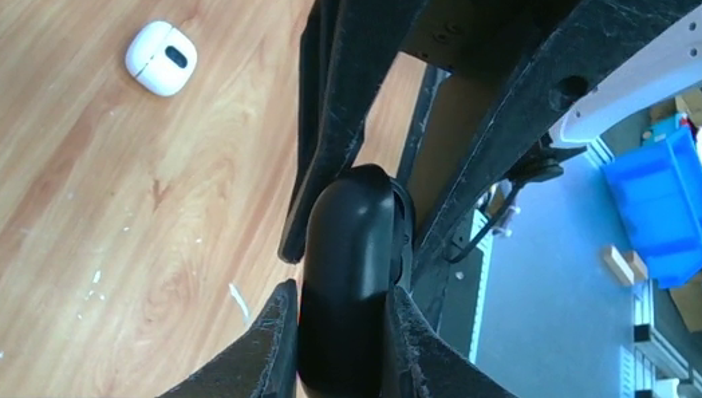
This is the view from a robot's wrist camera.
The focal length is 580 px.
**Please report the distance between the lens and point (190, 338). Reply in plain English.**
Looking through the camera, point (190, 338) is about 15.6 inches away.

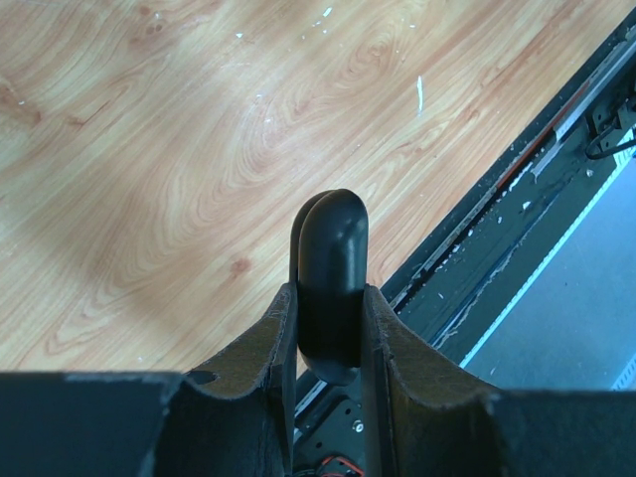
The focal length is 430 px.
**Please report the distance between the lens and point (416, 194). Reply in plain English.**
Looking through the camera, point (416, 194) is about 15.4 inches away.

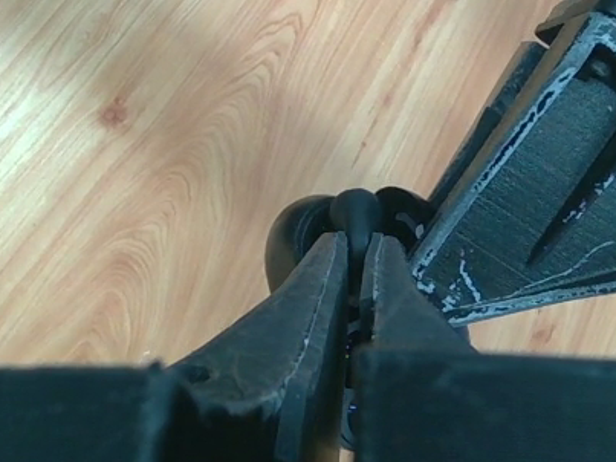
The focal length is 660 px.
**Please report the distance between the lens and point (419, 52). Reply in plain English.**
Looking through the camera, point (419, 52) is about 18.0 inches away.

